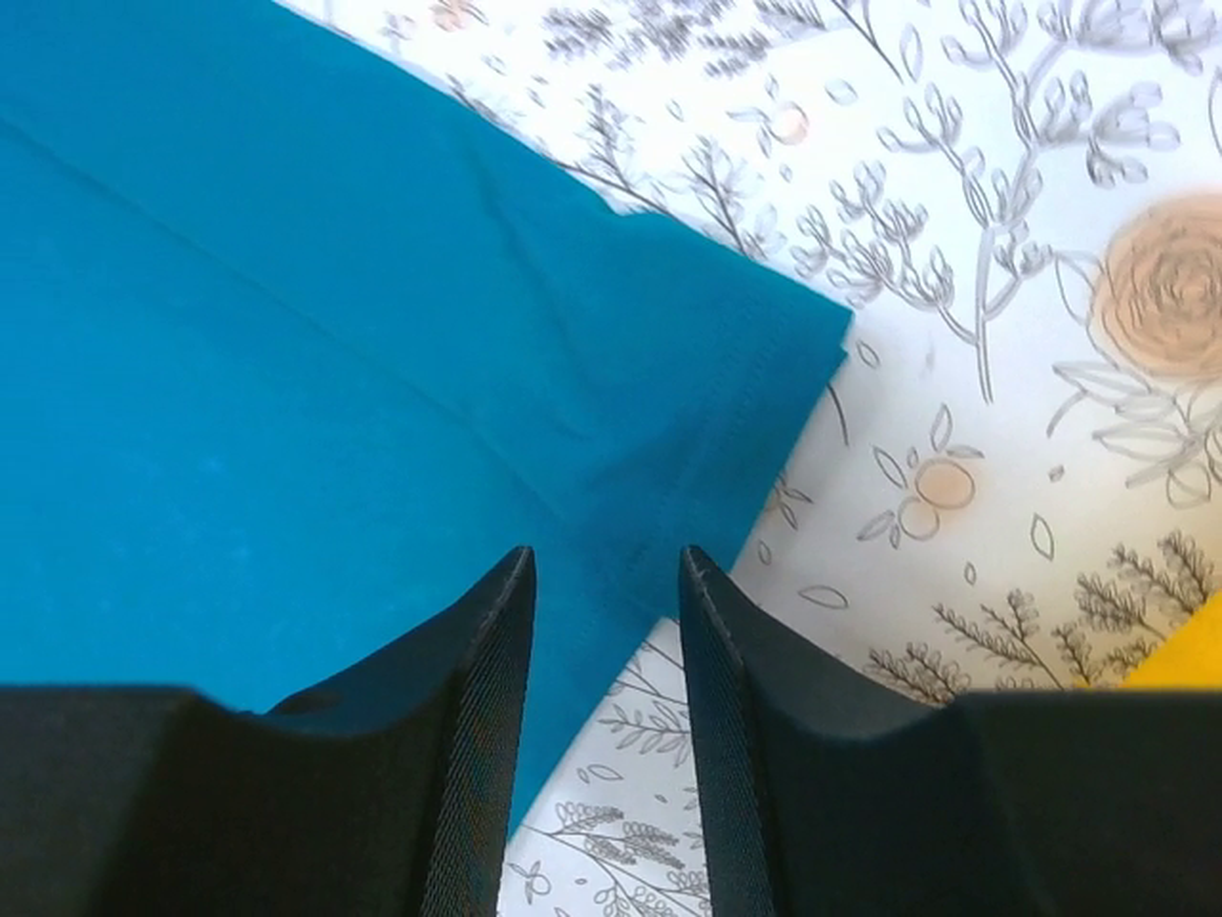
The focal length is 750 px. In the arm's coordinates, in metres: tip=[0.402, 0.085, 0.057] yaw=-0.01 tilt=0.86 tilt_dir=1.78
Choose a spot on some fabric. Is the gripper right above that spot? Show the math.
Fabric: pixel (337, 352)
Going straight down, the gripper lands at: (646, 538)
Offset right in the image ≈ -0.089 m
Offset up in the image ≈ 0.049 m
Image right, in the arm's axes = (cos(yaw), sin(yaw)) = (cos(-0.01), sin(-0.01)) = (1.000, -0.010)
Image up, in the arm's axes = (-sin(yaw), cos(yaw)) = (0.010, 1.000)
Move = offset right · image right + offset up · image up = -0.089 · (1.000, -0.010) + 0.049 · (0.010, 1.000) = (-0.089, 0.050) m
Goal = tip + move = (0.402, 0.085) + (-0.089, 0.050) = (0.313, 0.135) m
Distance to move = √((-0.089)² + 0.050²) = 0.102 m
Lined up (within 0.02 m)? 0.102 ≥ 0.02, so no
